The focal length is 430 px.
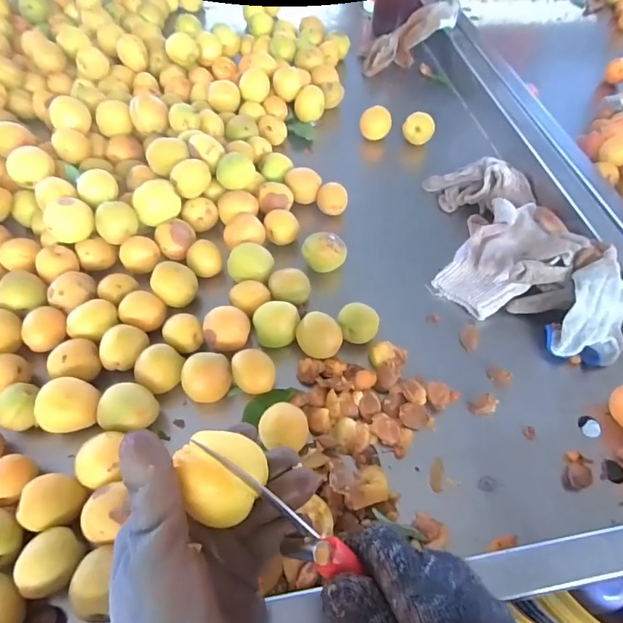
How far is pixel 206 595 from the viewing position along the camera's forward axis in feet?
0.62

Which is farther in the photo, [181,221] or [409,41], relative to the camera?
[409,41]

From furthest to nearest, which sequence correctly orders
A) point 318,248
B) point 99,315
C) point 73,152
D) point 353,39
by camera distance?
point 353,39
point 73,152
point 318,248
point 99,315

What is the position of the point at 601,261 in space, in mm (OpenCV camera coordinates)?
(283, -49, 420)

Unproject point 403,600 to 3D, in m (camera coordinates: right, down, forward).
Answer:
(0.039, 0.122, 0.182)

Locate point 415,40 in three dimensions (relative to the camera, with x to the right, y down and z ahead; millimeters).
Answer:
(177, -460, 737)

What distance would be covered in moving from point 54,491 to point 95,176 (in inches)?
12.53

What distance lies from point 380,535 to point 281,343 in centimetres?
22.5

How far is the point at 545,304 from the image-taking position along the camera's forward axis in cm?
44.2

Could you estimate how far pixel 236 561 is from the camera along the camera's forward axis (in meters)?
0.23

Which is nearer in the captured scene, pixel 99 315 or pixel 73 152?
pixel 99 315

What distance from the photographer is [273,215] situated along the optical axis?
486 millimetres

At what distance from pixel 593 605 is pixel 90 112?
81.9cm

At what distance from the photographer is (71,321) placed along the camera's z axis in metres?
0.40

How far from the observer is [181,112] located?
21.66 inches

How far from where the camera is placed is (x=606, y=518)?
345mm

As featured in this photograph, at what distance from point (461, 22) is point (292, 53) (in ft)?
1.00

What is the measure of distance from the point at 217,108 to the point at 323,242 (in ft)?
1.02

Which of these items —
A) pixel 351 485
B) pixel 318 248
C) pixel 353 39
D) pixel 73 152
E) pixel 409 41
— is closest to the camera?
pixel 351 485

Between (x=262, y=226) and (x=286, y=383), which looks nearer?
(x=286, y=383)

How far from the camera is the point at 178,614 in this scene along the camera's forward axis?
17.8 centimetres

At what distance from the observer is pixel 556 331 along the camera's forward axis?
424 millimetres

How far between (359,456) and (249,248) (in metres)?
0.24
